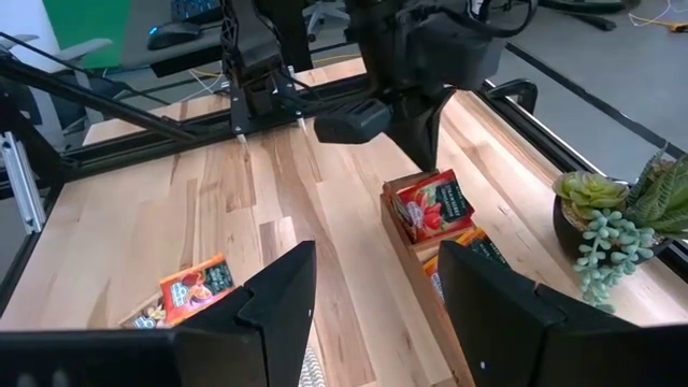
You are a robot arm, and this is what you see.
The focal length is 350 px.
If the dark pot at pixel x=570, y=237 swapped spots with whatever lies at the centre of the frame, would the dark pot at pixel x=570, y=237 head right or left?
left

If a perception system reported the red strawberry sachet at pixel x=433, y=208's side relative to the gripper in the camera view without error, which side would it report, left or right?
right

